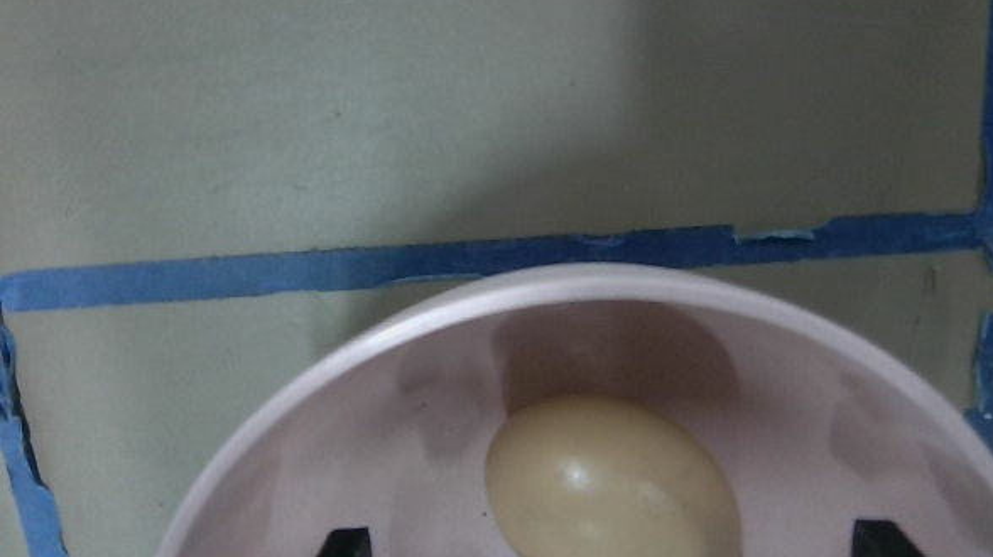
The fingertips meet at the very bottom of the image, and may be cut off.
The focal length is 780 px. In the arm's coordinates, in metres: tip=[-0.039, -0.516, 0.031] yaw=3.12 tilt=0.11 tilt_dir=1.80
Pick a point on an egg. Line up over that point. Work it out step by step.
Egg: pixel (612, 503)
Going straight down, the gripper lands at: (605, 545)
Offset right in the picture ≈ 0.001 m
Offset up in the picture ≈ 0.009 m
Picture right, in the arm's axes = (cos(yaw), sin(yaw)) = (cos(3.12), sin(3.12)) = (-1.000, 0.022)
Picture up, in the arm's axes = (-sin(yaw), cos(yaw)) = (-0.022, -1.000)
Move = offset right * picture right + offset up * picture up = 0.001 * (-1.000, 0.022) + 0.009 * (-0.022, -1.000) = (-0.001, -0.009) m
Goal = tip + move = (-0.039, -0.516) + (-0.001, -0.009) = (-0.040, -0.525) m
Length of the move = sqrt((-0.001)^2 + (-0.009)^2) = 0.009 m
Lined up before moving (within 0.02 m)? 0.009 < 0.02, so yes
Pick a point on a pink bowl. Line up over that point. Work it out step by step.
Pink bowl: pixel (794, 382)
Going straight down, the gripper lands at: (605, 545)
Offset right in the picture ≈ 0.042 m
Offset up in the picture ≈ 0.028 m
Picture right, in the arm's axes = (cos(yaw), sin(yaw)) = (cos(3.12), sin(3.12)) = (-1.000, 0.022)
Picture up, in the arm's axes = (-sin(yaw), cos(yaw)) = (-0.022, -1.000)
Move = offset right * picture right + offset up * picture up = 0.042 * (-1.000, 0.022) + 0.028 * (-0.022, -1.000) = (-0.043, -0.027) m
Goal = tip + move = (-0.039, -0.516) + (-0.043, -0.027) = (-0.082, -0.543) m
Length of the move = sqrt((-0.043)^2 + (-0.027)^2) = 0.051 m
Lined up before moving (within 0.02 m)? 0.051 >= 0.02, so no
